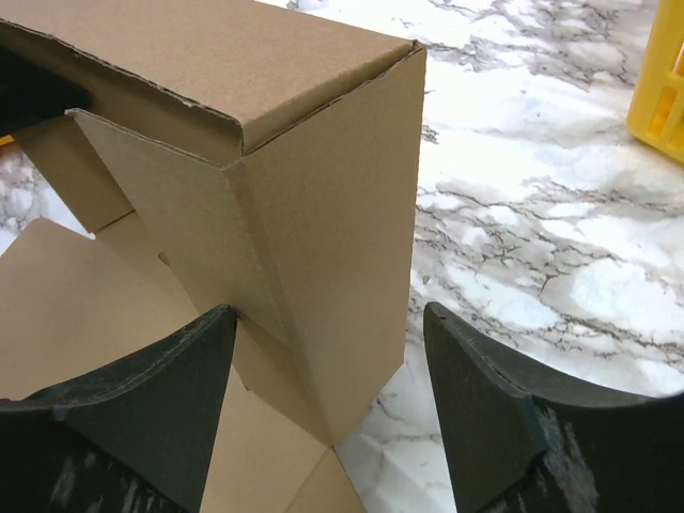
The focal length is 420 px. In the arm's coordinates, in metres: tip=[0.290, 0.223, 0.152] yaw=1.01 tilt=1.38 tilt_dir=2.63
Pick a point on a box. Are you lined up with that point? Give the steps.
Box: at (238, 159)
Spot straight below the gripper: (327, 314)
Gap right in the image ~ 0.001 m
Gap up in the image ~ 0.009 m
Image right, in the arm's axes = (cos(yaw), sin(yaw)) = (cos(1.01), sin(1.01)) = (0.532, 0.847)
Image up, in the arm's axes = (-sin(yaw), cos(yaw)) = (-0.847, 0.532)
Move = gap right * image right + gap up * image up = 0.001 * (0.532, 0.847) + 0.009 * (-0.847, 0.532) = (-0.007, 0.006) m
Goal = tip + move = (0.290, 0.223) + (-0.007, 0.006) = (0.283, 0.229) m
Length of the move = sqrt((-0.007)**2 + 0.006**2) = 0.009 m
Lined up (within 0.02 m)? 0.009 < 0.02, so yes
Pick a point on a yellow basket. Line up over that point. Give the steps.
Yellow basket: at (656, 109)
Spot straight below the gripper: (327, 314)
Gap right in the image ~ 0.187 m
Gap up in the image ~ 0.148 m
Image right, in the arm's axes = (cos(yaw), sin(yaw)) = (cos(1.01), sin(1.01)) = (0.532, 0.847)
Image up, in the arm's axes = (-sin(yaw), cos(yaw)) = (-0.847, 0.532)
Move = gap right * image right + gap up * image up = 0.187 * (0.532, 0.847) + 0.148 * (-0.847, 0.532) = (-0.026, 0.237) m
Goal = tip + move = (0.290, 0.223) + (-0.026, 0.237) = (0.264, 0.460) m
Length of the move = sqrt((-0.026)**2 + 0.237**2) = 0.238 m
Already lined up (within 0.02 m)? 0.238 >= 0.02, so no
